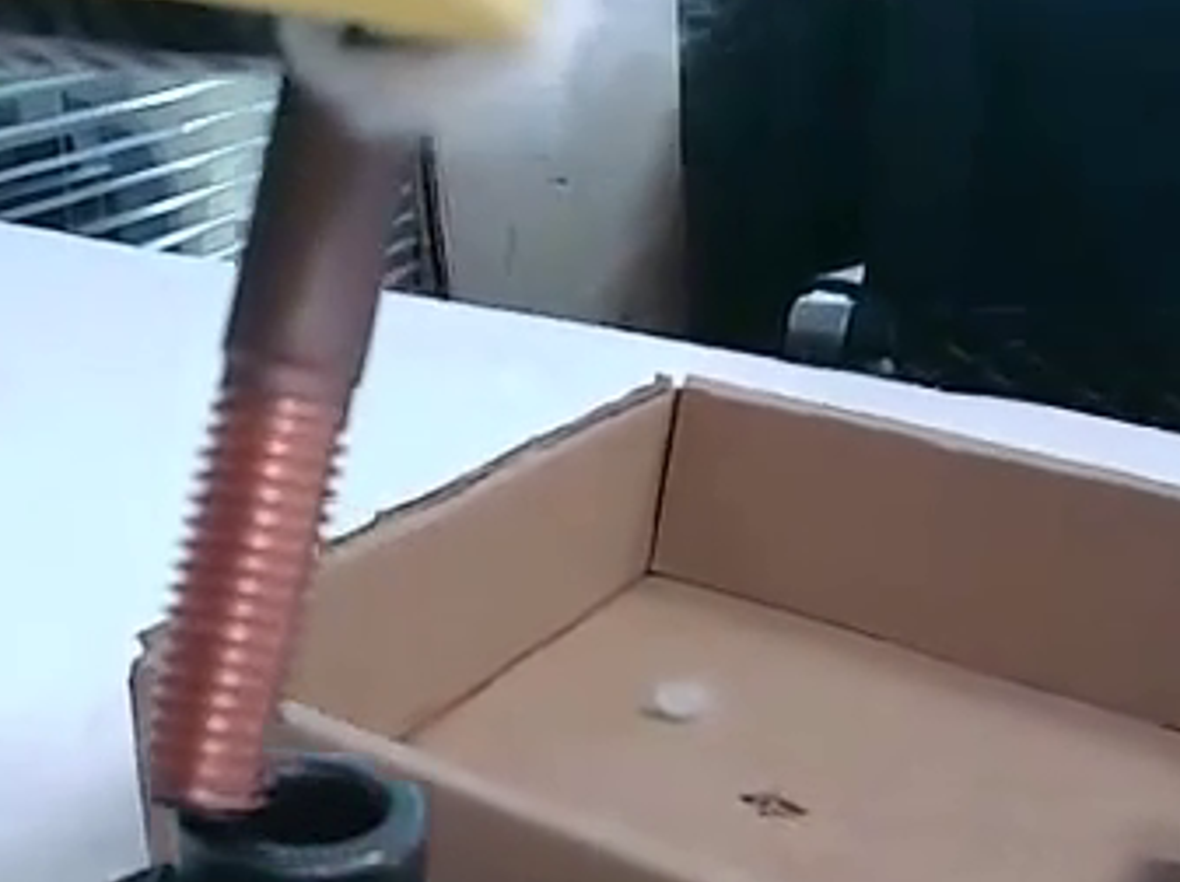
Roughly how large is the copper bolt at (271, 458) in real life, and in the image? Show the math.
True span ≈ 4.8 cm
Endpoints: (193, 811), (345, 127)
Apparent span = sqrt((345 - 193)^2 + (811 - 127)^2) = 701 px
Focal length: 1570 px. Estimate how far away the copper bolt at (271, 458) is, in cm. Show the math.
Distance from the camera = focal length * true span / apparent span = 1570 * 4.8 / 701 = 10.8 cm
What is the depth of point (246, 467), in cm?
10.8
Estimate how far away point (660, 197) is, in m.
1.307
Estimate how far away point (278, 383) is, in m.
0.106
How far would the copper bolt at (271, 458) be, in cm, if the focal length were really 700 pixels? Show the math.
Distance from the camera = focal length * true span / apparent span = 700 * 4.8 / 701 = 4.8 cm
